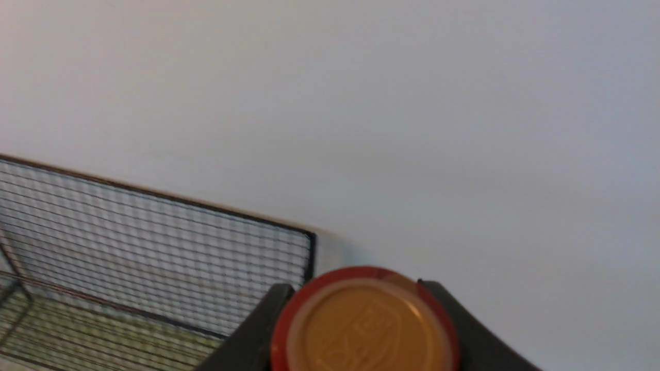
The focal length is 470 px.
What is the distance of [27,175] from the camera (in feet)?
1.452

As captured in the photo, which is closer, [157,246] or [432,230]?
[432,230]

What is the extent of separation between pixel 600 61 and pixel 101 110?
34.8 cm

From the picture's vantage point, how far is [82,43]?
323 mm

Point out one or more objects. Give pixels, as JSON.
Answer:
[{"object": "yellow-red label bottle", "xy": [365, 324]}]

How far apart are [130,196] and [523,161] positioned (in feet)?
1.124

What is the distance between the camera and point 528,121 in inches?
12.04

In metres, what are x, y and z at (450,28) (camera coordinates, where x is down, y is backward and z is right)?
(-0.096, -0.272, 0.064)

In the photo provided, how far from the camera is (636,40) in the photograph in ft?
0.853

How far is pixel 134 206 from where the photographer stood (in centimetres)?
44.5

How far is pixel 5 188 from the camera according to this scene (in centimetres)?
46.0

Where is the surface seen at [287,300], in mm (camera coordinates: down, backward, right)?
(22, -98, -11)

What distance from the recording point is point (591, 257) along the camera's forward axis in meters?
0.379

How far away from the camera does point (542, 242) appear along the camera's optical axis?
1.235 ft

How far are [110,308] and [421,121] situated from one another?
484 millimetres

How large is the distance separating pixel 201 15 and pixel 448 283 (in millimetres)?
306

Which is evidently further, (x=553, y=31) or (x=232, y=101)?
(x=232, y=101)
